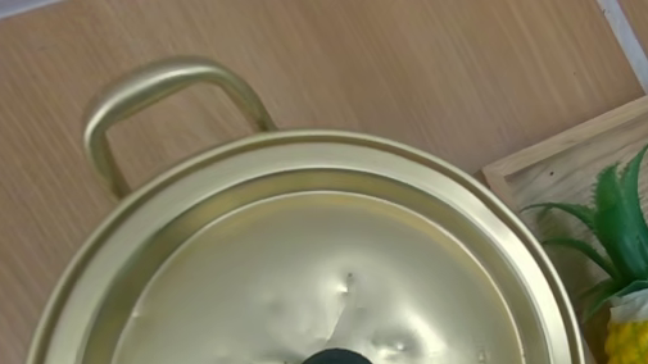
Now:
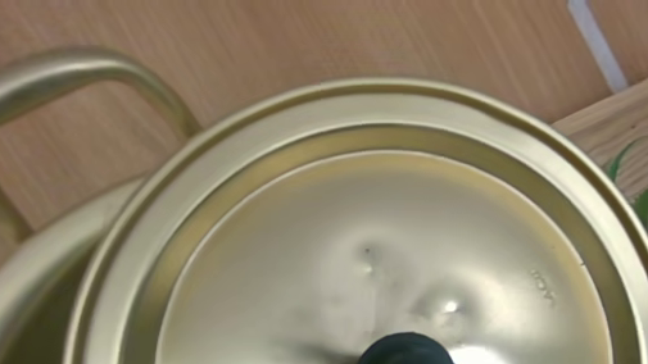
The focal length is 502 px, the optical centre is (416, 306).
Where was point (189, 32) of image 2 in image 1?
[259, 41]
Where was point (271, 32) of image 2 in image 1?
[330, 40]
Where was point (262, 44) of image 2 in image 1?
[321, 51]
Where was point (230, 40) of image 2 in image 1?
[294, 47]
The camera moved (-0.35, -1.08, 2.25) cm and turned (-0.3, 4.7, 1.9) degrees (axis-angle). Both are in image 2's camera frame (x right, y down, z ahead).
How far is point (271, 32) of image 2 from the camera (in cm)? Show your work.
In image 1: (330, 40)
Lens distortion: small
With the camera's turn undone = (330, 40) rotated by (0.3, -4.7, -1.9) degrees = (278, 35)
Shift in x = 278 − 271 = 7 px, too small to triangulate
Depth ≈ 21.4 cm
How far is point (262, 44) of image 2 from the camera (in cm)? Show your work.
In image 1: (321, 51)
Lens distortion: small
With the camera's turn undone = (321, 51) rotated by (0.3, -4.7, -1.9) degrees = (269, 47)
Shift in x = 269 − 262 = 7 px, too small to triangulate
Depth ≈ 21.3 cm
